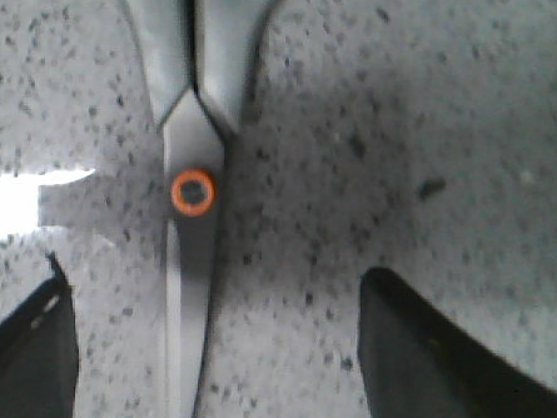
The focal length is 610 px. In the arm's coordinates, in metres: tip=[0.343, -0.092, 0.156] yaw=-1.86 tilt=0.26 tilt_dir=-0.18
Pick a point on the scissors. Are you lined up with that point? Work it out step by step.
Scissors: pixel (199, 34)
Spot straight below the gripper: (222, 257)
Offset right in the picture ~ -0.004 m
Offset up in the picture ~ 0.057 m
Picture right, in the arm's axes = (cos(yaw), sin(yaw)) = (cos(-1.86), sin(-1.86)) = (-0.285, -0.958)
Picture up, in the arm's axes = (-sin(yaw), cos(yaw)) = (0.958, -0.285)
Move = offset right * picture right + offset up * picture up = -0.004 * (-0.285, -0.958) + 0.057 * (0.958, -0.285) = (0.056, -0.012) m
Goal = tip + move = (0.343, -0.092) + (0.056, -0.012) = (0.399, -0.104) m
Distance to move = sqrt(0.056**2 + (-0.012)**2) = 0.057 m
Lined up (within 0.02 m)? 0.057 >= 0.02, so no
